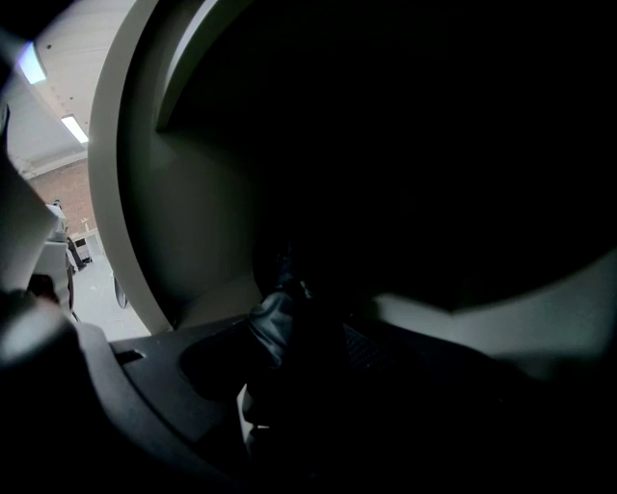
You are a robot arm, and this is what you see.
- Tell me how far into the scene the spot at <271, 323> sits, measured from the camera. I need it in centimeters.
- 7.6 centimetres
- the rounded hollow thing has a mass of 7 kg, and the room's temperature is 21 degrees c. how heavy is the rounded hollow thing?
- it has a mass of 7 kg.
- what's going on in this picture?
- it's a close view into a dark, rounded hollow space with a gripper reaching in, and a bright room showing at the left edge.
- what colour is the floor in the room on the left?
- the floor is a pale grey.
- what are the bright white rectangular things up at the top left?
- ceiling lights
